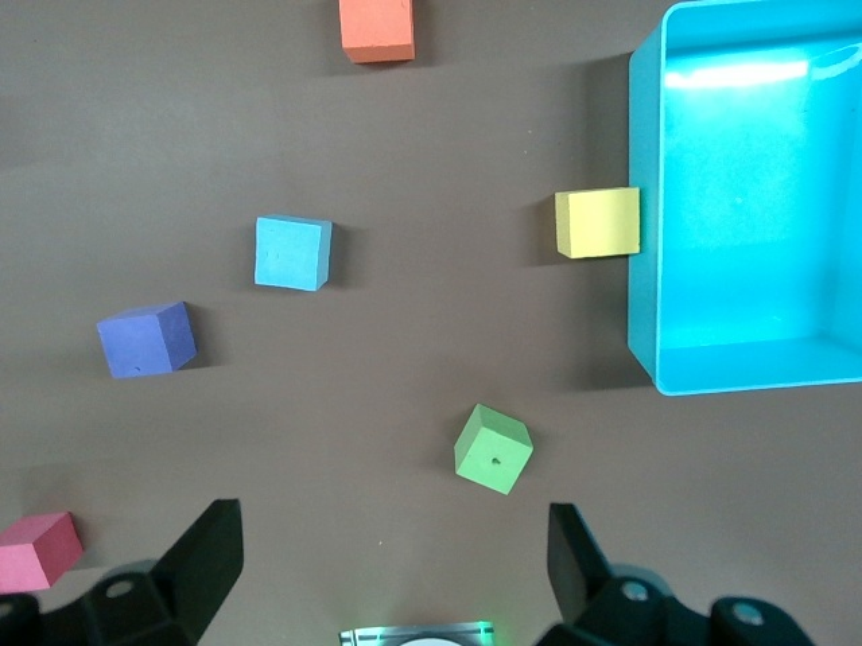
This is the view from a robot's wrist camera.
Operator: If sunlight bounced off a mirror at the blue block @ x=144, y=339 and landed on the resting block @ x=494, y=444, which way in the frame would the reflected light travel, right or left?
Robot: Right
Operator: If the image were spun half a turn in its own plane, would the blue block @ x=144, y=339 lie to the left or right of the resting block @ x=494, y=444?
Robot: Right
